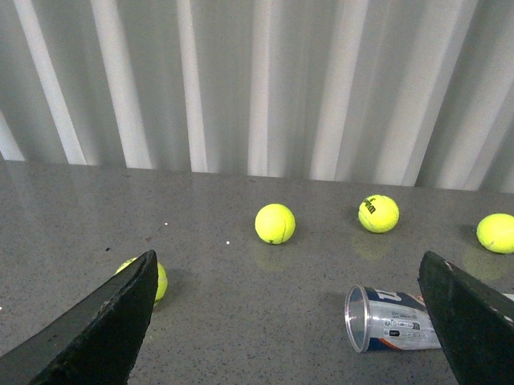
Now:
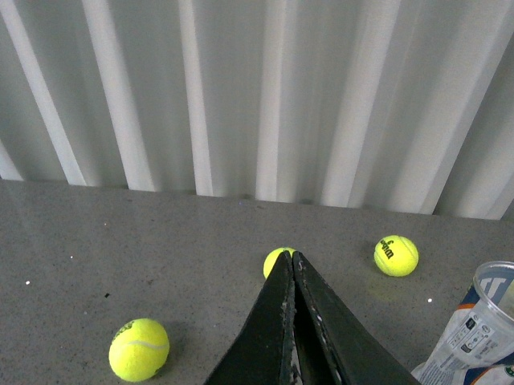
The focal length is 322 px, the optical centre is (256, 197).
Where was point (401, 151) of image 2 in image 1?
[382, 125]
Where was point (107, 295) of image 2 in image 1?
[107, 249]
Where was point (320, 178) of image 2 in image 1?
[307, 153]
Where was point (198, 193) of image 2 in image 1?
[193, 170]
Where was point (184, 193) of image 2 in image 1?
[180, 170]
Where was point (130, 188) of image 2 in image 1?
[128, 166]
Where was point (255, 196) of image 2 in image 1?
[247, 171]
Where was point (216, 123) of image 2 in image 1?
[210, 99]
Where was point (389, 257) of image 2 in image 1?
[371, 212]
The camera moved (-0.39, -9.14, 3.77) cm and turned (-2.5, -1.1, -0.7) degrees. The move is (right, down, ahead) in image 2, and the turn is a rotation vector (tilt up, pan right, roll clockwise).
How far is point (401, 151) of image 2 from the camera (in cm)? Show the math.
Match in image 1: (382, 125)
Lens distortion: small
Corrected for the turn = (382, 125) rotated by (2.5, 1.1, 0.7) degrees = (392, 111)
Parallax in y = 111 − 151 = -40 px
Pixels from centre = 111 − 197 = -86 px
Depth = (focal length × move down − pixels from centre × move ahead) / parallax = (322 × (-9.14) − (-86) × 3.77) / (-40) = (-2943.08 − (-324.22)) / (-40) = -2618.86 / (-40) = 65.5 cm
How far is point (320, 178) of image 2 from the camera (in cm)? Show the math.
Match in image 1: (307, 153)
Lens distortion: small
Corrected for the turn = (307, 153) rotated by (2.5, 1.1, 0.7) degrees = (314, 139)
Parallax in y = 139 − 178 = -39 px
Pixels from centre = 139 − 197 = -58 px
Depth = (focal length × move down − pixels from centre × move ahead) / parallax = (322 × (-9.14) − (-58) × 3.77) / (-39) = (-2943.08 − (-218.66)) / (-39) = -2724.42 / (-39) = 69.9 cm
